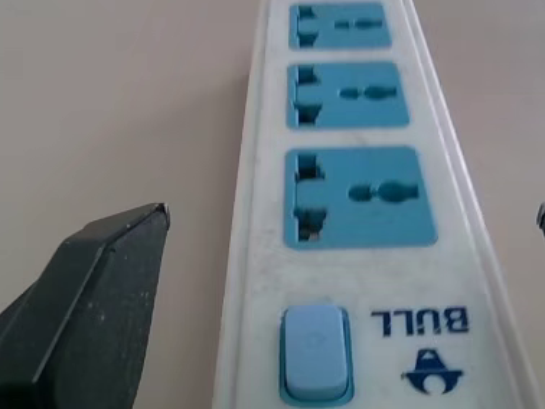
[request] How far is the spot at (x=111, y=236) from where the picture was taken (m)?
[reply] 0.080 metres
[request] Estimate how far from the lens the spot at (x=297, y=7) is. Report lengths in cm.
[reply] 18.8 centimetres
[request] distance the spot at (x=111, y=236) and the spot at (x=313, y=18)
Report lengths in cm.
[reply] 12.9 centimetres
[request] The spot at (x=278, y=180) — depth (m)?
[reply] 0.129 metres
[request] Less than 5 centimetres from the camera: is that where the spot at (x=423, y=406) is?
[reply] No
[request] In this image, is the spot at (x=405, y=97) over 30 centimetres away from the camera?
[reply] No
